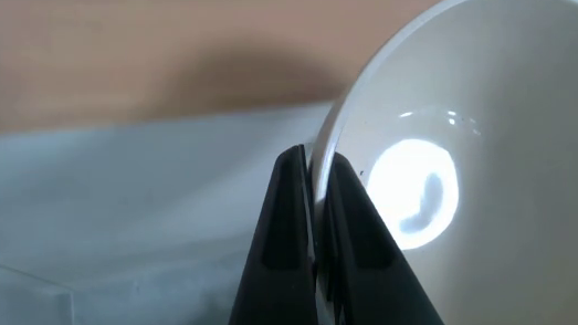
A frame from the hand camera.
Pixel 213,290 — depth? 881 mm
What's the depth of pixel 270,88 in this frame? 221 mm
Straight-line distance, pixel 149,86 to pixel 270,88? 69 mm
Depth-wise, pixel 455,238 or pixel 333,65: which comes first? pixel 455,238
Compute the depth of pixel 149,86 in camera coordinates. 196 mm
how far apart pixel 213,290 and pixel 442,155 823 mm
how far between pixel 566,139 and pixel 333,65 135 mm
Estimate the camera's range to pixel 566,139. 156 mm
